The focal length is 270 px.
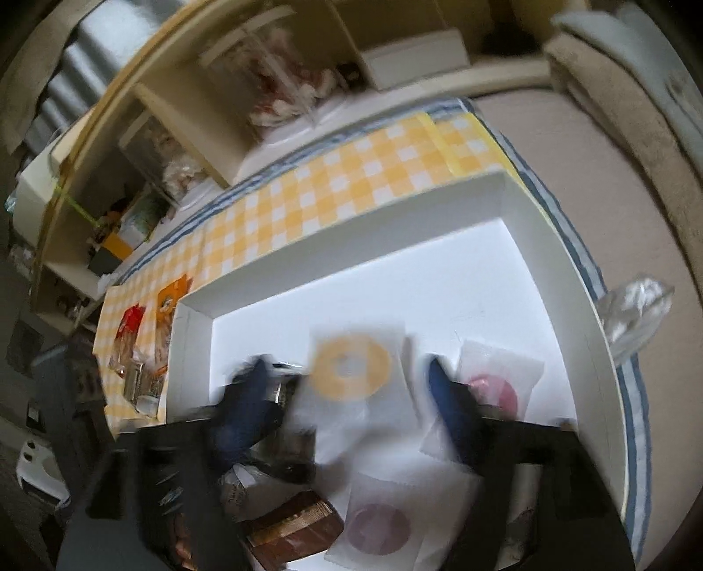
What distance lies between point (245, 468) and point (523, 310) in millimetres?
246

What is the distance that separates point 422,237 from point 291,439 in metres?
0.176

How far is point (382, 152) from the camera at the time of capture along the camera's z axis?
257 millimetres

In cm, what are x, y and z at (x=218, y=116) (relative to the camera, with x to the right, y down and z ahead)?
(-22.4, -29.9, 36.6)

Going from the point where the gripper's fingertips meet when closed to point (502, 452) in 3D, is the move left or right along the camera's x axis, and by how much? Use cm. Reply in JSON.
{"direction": "right", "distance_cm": 4.1}

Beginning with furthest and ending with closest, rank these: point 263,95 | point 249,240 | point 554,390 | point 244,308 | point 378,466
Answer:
point 263,95, point 249,240, point 244,308, point 378,466, point 554,390

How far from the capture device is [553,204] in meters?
0.181

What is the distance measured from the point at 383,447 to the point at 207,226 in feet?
1.174

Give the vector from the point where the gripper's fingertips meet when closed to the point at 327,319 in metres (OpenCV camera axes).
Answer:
(-0.016, -0.011, 0.084)

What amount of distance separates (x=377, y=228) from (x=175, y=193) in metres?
0.463

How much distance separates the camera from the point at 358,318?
0.203m

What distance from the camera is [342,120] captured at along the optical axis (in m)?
0.343

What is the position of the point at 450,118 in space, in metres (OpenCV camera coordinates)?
(0.115, -0.186, 0.241)

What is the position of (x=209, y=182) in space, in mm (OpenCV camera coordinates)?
(-256, -198, 435)

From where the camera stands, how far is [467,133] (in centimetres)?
22.6

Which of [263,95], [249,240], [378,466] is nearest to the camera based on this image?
[378,466]

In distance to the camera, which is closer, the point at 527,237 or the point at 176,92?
the point at 527,237

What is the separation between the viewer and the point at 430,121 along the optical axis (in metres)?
0.245

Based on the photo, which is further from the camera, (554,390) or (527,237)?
(527,237)

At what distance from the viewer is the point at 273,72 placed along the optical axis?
29.1 cm

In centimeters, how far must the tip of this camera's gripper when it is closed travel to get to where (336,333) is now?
7.6

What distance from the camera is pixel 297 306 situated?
0.231 meters

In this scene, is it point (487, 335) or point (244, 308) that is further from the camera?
point (244, 308)

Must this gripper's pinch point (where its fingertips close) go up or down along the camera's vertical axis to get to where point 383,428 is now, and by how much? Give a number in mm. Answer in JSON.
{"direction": "down", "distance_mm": 55}

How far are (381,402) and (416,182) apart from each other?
187 mm

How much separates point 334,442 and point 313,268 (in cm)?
13.7

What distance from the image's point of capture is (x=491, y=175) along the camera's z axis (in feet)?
0.509
